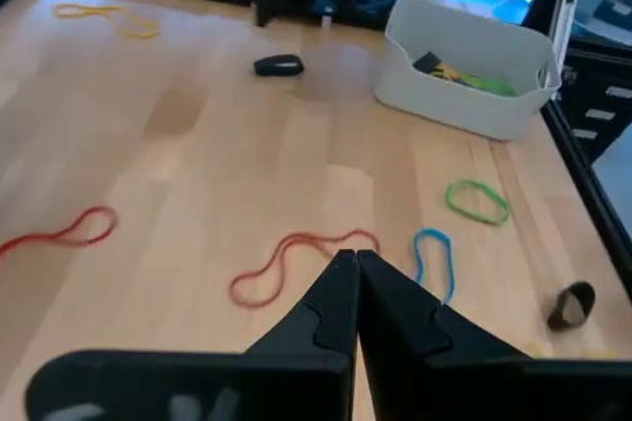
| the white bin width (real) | 17.8 centimetres. |
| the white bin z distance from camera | 53.5 centimetres. |
